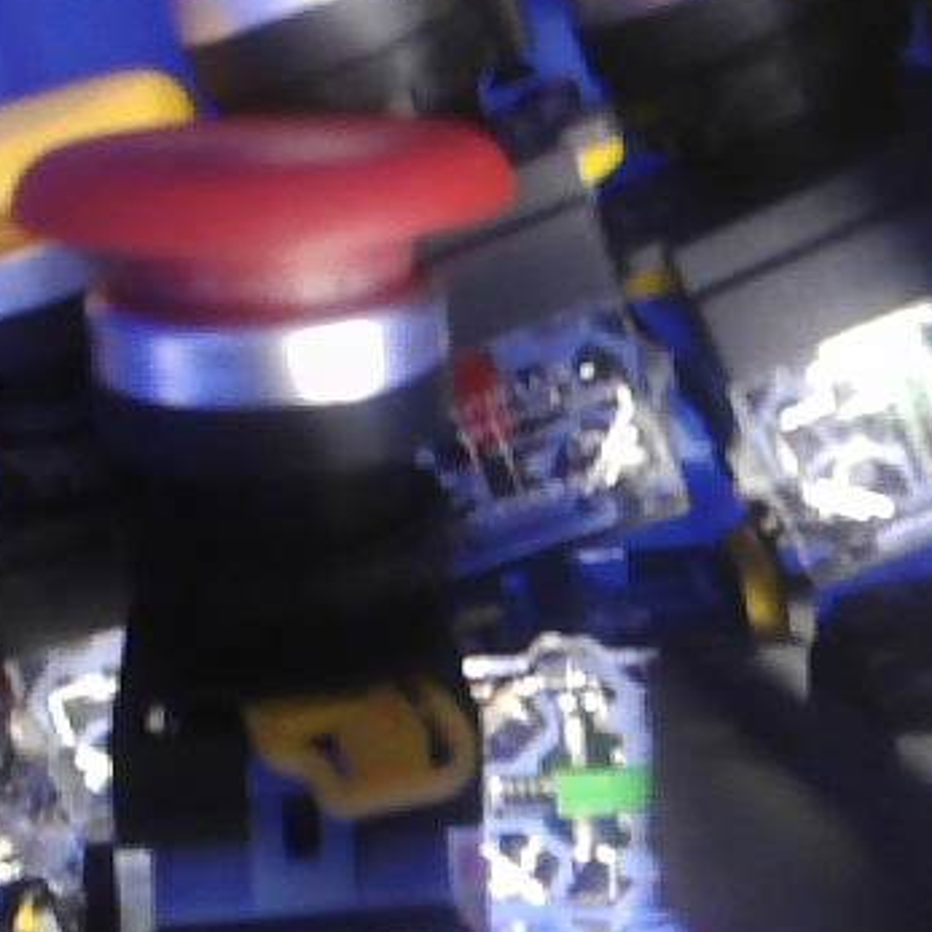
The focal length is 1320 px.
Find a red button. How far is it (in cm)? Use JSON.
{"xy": [237, 218], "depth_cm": 8.7}
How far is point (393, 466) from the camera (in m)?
0.10
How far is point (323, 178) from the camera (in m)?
0.09
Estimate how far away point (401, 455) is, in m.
0.10
